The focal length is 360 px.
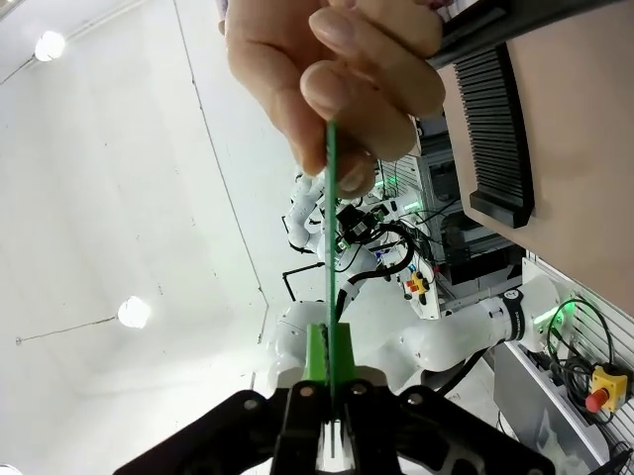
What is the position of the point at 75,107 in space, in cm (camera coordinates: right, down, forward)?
(-358.4, -204.0, 413.7)

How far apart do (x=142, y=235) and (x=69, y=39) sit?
3339 millimetres

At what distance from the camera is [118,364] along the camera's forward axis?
482.1 cm

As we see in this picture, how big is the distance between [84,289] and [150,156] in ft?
8.262

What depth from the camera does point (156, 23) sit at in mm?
3975

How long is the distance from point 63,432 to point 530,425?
5.109 metres

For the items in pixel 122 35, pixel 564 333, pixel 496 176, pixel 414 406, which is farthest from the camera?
pixel 122 35

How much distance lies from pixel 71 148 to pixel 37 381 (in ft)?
11.293

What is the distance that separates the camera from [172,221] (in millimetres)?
5079

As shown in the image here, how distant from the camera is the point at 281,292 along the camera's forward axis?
5.833m

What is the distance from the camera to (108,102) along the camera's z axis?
423.8 cm

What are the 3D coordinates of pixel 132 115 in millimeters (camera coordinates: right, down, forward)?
(-2658, -1859, 4394)

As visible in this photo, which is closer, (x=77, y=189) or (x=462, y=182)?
(x=462, y=182)

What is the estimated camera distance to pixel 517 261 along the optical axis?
2341 mm

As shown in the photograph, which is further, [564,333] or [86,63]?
[86,63]

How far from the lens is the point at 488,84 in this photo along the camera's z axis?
526 millimetres

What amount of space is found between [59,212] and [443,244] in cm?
550.7

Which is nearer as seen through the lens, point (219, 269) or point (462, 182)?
point (462, 182)

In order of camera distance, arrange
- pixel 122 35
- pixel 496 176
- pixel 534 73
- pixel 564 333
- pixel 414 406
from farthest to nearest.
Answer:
pixel 122 35 → pixel 564 333 → pixel 496 176 → pixel 534 73 → pixel 414 406

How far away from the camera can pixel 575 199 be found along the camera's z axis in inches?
16.53

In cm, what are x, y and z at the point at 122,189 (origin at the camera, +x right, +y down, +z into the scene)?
(-292.2, -83.2, 473.6)

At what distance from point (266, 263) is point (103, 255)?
2.690 meters

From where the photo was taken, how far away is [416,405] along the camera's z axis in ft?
0.327
